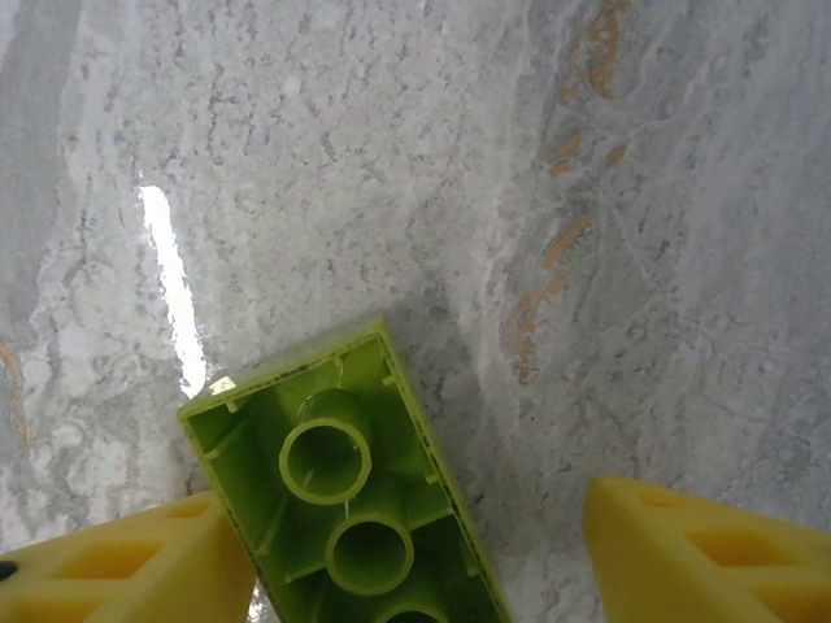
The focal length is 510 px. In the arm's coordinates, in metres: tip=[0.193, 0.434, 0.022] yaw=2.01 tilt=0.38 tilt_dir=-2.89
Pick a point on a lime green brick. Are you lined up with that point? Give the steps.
Lime green brick: pixel (316, 447)
Going straight down, the gripper lands at: (423, 503)
Error right in the image ≈ -0.018 m
Error up in the image ≈ 0.013 m
Image right, in the arm's axes = (cos(yaw), sin(yaw)) = (cos(2.01), sin(2.01)) = (-0.425, 0.905)
Image up, in the arm's axes = (-sin(yaw), cos(yaw)) = (-0.905, -0.425)
Move = error right × image right + error up × image up = -0.018 × (-0.425, 0.905) + 0.013 × (-0.905, -0.425) = (-0.004, -0.022) m
Target = tip + move = (0.193, 0.434) + (-0.004, -0.022) = (0.189, 0.412) m
Length of the move = √((-0.004)² + (-0.022)²) = 0.022 m
Lined up (within 0.02 m)? 0.022 ≥ 0.02, so no
